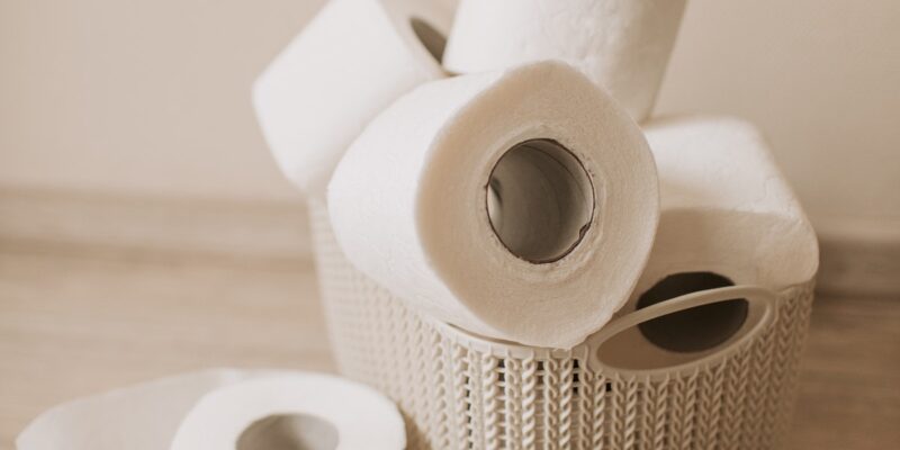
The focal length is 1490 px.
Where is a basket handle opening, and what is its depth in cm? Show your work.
Location: (669, 360)
Endpoints: (588, 360), (775, 302)
Size in pixels = √((775 − 588)² + (360 − 302)²) = 196 px
Real size ≈ 7.2 cm
Distance from the camera = focal length × real size / size in pixels = 1490 × 7.2 / 196 = 54.7 cm
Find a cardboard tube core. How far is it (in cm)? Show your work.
Location: (539, 200)
Endpoints: (534, 140), (545, 262)
Size in pixels = √((545 − 534)² + (262 − 140)²) = 122 px
Real size ≈ 4.5 cm
Distance from the camera = focal length × real size / size in pixels = 1490 × 4.5 / 122 = 55.0 cm
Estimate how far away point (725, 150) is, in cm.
56.0
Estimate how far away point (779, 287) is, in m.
0.541
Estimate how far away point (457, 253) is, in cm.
48.3
